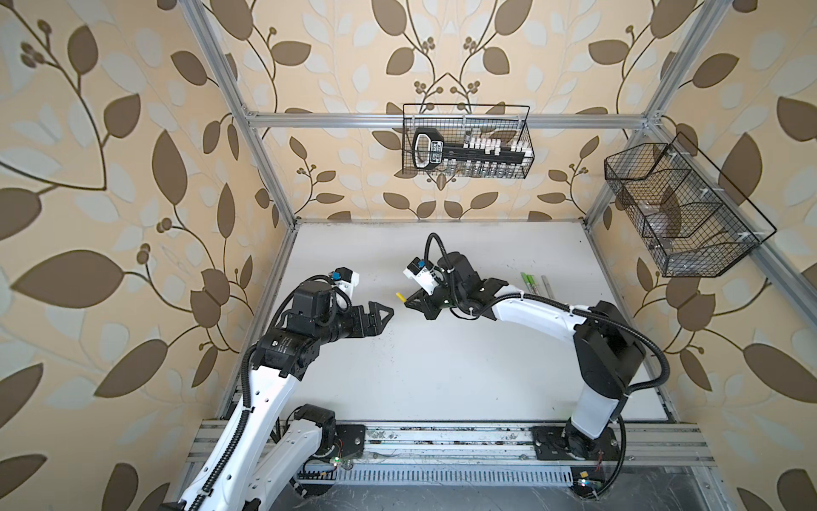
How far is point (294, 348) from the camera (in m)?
0.491
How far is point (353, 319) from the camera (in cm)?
63.9
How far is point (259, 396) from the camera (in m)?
0.453
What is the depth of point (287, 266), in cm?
112.8
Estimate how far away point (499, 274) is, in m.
1.083
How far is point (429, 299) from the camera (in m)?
0.755
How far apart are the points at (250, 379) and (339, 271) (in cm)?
26.5
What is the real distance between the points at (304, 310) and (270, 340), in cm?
6.8
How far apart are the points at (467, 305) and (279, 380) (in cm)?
37.6
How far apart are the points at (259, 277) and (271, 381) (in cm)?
66.2
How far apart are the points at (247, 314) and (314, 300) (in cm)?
61.9
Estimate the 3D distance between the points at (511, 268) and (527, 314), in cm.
53.8
